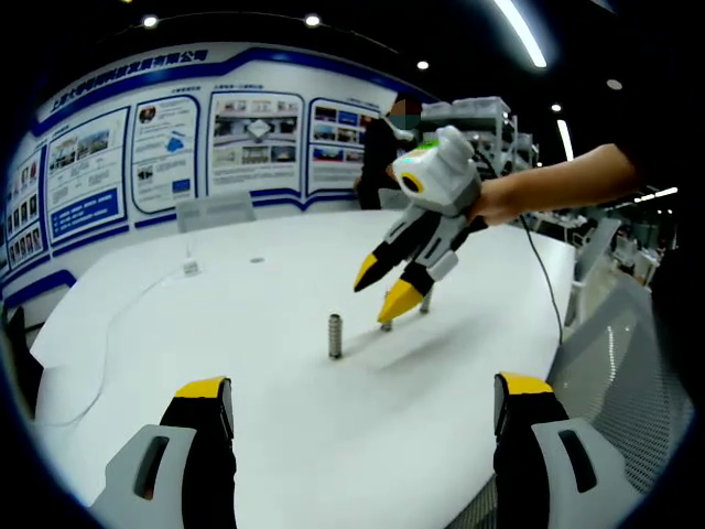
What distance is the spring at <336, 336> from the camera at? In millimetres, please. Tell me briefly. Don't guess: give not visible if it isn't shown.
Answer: The depth is 252mm.
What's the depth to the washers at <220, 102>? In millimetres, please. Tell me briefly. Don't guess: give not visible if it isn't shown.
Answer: not visible
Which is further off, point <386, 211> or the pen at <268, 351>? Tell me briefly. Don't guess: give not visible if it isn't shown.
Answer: not visible
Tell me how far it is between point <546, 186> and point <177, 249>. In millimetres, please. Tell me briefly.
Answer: My estimate is 934mm.
